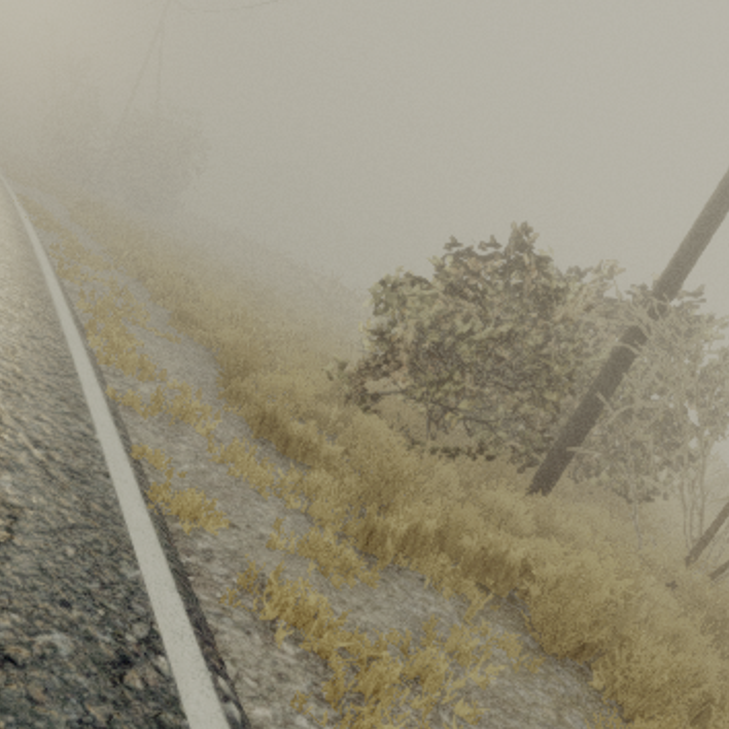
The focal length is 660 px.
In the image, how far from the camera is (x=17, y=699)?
1.75 metres

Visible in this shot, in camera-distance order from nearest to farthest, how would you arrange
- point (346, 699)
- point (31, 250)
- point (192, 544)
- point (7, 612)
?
point (7, 612) → point (346, 699) → point (192, 544) → point (31, 250)

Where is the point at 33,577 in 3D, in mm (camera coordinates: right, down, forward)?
(-1305, 837, 2369)

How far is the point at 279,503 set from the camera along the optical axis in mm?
4943

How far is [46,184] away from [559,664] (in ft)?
93.5

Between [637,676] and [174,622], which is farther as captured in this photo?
[637,676]

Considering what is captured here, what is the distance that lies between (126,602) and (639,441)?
945 cm

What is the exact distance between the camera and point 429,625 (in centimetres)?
391

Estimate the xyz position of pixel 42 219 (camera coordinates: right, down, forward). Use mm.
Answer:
(-7791, -3397, 15895)

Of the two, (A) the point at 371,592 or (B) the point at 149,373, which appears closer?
(A) the point at 371,592

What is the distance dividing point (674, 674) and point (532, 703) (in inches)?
40.3

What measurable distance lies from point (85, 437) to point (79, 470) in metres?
0.56

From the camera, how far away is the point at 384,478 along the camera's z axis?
5831 millimetres

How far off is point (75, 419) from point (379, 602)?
2363 mm

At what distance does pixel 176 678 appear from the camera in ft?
7.30

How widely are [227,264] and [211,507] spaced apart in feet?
78.7

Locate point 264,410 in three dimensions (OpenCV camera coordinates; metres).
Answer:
(-0.99, 0.48, 6.37)

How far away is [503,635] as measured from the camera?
13.8ft

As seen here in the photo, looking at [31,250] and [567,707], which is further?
[31,250]

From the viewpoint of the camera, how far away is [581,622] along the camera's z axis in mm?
4274

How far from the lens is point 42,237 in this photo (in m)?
13.2

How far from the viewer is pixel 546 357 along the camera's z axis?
9.05 metres

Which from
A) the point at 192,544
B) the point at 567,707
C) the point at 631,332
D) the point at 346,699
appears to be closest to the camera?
the point at 346,699
